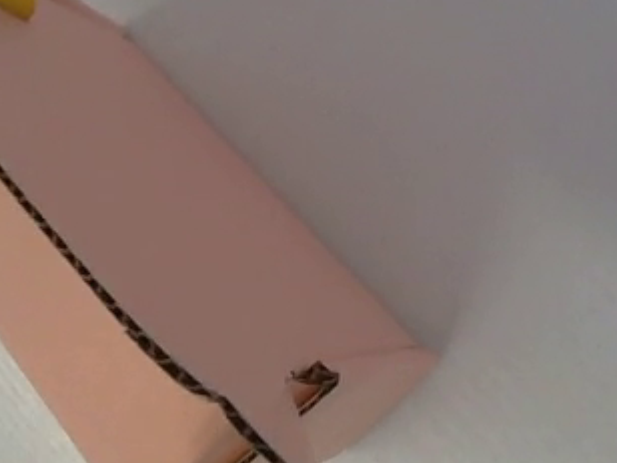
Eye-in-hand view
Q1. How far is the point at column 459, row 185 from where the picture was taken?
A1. Approximately 22.5 centimetres

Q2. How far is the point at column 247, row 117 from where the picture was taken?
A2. Approximately 24.6 centimetres

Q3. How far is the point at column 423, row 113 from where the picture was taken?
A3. Approximately 23.0 centimetres

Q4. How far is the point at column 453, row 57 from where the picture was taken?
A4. Approximately 22.9 centimetres

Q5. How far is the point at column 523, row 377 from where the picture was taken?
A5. Approximately 21.4 centimetres

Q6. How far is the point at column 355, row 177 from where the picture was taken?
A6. Approximately 23.3 centimetres

